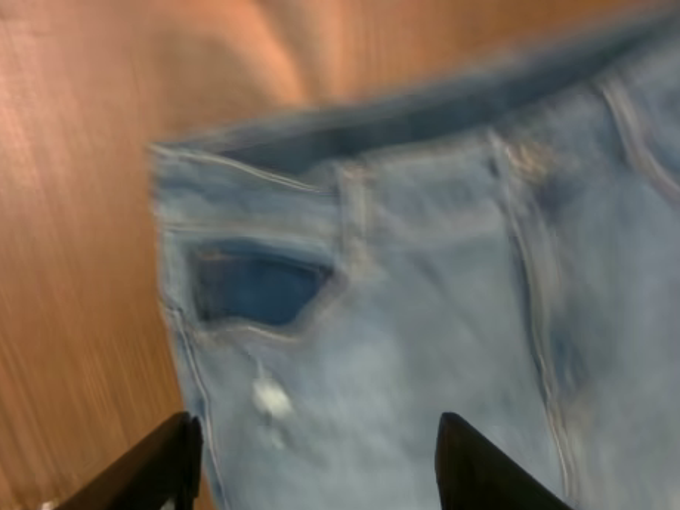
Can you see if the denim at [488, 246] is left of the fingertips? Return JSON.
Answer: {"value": false}
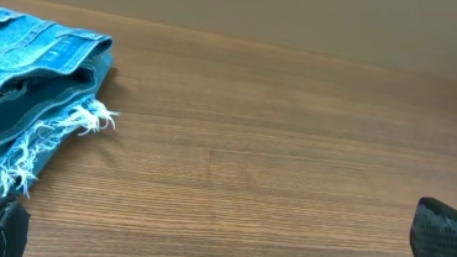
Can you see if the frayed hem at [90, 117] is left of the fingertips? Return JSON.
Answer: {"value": true}
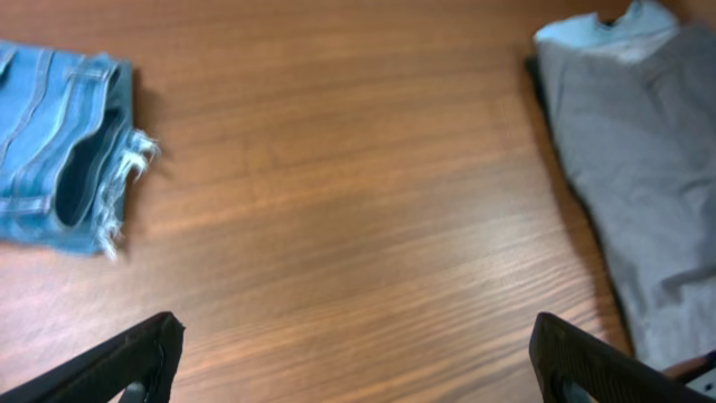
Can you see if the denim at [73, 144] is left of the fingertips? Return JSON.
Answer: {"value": true}
